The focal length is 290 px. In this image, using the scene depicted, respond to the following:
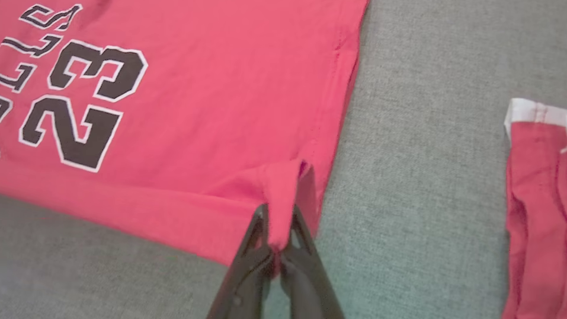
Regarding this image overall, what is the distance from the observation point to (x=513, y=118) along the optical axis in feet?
0.526

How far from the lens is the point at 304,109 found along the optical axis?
0.182 meters

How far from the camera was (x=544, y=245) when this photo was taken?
0.416ft

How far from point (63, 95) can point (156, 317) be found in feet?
0.557

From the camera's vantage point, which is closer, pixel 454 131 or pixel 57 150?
pixel 454 131

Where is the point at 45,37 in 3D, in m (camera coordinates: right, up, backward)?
(-0.198, 0.101, -0.240)

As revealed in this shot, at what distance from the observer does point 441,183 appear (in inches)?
6.20

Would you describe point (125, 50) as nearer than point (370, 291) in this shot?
No

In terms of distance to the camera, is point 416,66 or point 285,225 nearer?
point 285,225

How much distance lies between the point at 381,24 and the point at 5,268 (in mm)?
296

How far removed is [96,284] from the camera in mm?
159

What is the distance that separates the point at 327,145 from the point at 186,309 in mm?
119

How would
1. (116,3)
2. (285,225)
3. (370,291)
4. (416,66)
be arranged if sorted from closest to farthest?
(285,225)
(370,291)
(416,66)
(116,3)

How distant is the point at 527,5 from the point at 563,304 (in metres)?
0.196

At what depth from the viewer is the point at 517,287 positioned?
0.131 meters

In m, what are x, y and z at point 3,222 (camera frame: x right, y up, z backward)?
(-0.188, -0.041, -0.182)

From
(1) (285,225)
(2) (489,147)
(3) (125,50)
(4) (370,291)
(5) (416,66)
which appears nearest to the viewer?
(1) (285,225)

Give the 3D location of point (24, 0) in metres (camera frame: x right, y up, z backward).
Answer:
(-0.241, 0.149, -0.269)

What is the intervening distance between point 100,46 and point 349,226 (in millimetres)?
221

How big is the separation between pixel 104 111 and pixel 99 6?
10.4 centimetres

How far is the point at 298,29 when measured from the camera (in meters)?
0.211

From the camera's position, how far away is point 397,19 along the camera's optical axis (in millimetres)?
208

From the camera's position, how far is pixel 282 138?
175mm
